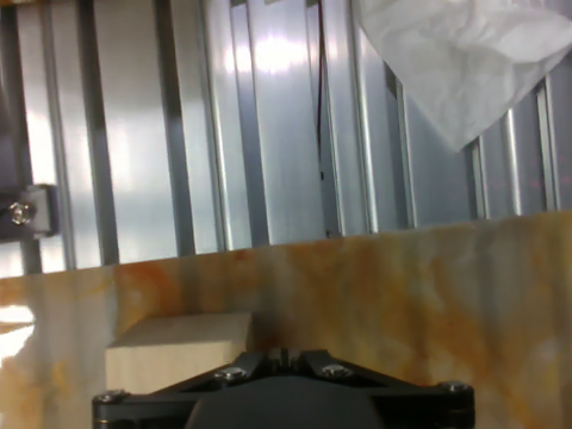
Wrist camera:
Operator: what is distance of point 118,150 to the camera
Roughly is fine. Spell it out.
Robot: twenty-nine centimetres
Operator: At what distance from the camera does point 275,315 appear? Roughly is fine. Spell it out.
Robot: twenty-nine centimetres
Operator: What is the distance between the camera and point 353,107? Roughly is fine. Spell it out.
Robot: twenty-nine centimetres
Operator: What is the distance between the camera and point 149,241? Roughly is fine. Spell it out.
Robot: twenty-nine centimetres
